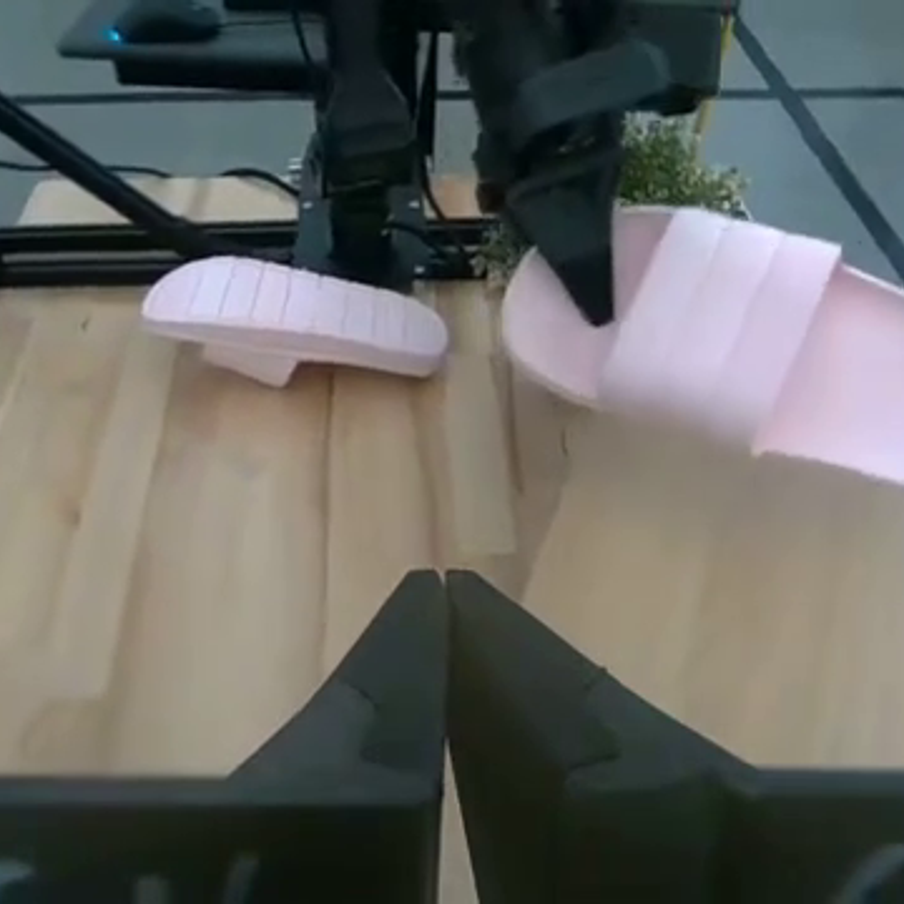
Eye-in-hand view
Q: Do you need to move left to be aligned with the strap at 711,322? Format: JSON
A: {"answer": false}
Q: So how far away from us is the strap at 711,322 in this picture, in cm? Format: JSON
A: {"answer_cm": 34.8}
